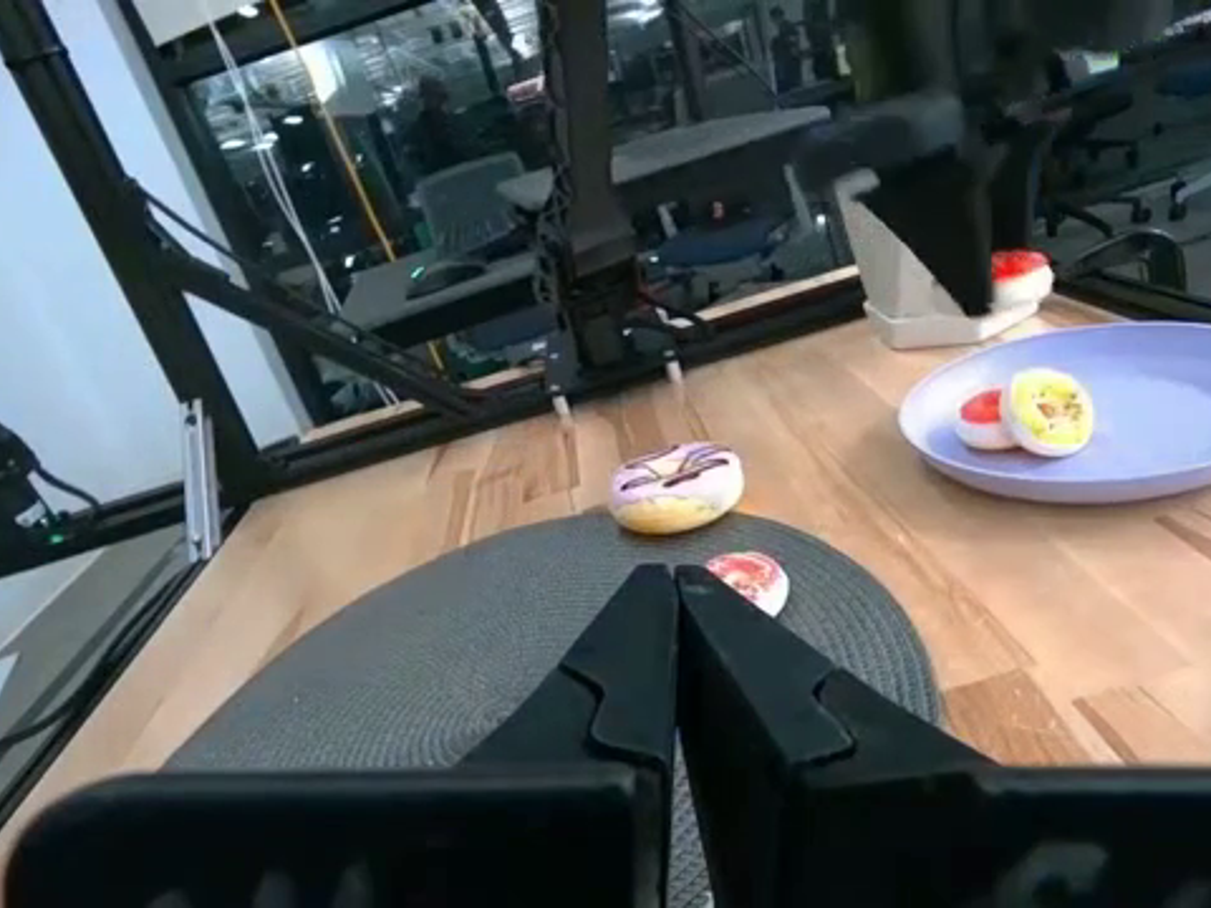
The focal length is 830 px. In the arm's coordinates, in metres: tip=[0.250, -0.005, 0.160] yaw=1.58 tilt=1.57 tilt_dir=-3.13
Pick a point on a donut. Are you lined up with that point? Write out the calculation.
Donut: pixel (679, 483)
Going straight down, the gripper lands: below the image
Offset right in the image ≈ -0.005 m
Offset up in the image ≈ 0.341 m
Image right, in the arm's axes = (cos(yaw), sin(yaw)) = (cos(1.58), sin(1.58)) = (-0.009, 1.000)
Image up, in the arm's axes = (-sin(yaw), cos(yaw)) = (-1.000, -0.009)
Move = offset right × image right + offset up × image up = -0.005 × (-0.009, 1.000) + 0.341 × (-1.000, -0.009) = (-0.341, -0.008) m
New position = tip + move = (0.250, -0.005) + (-0.341, -0.008) = (-0.091, -0.013) m
Length of the move = √((-0.341)² + (-0.008)²) = 0.341 m
Lined up (within 0.02 m)? 0.341 ≥ 0.02, so no
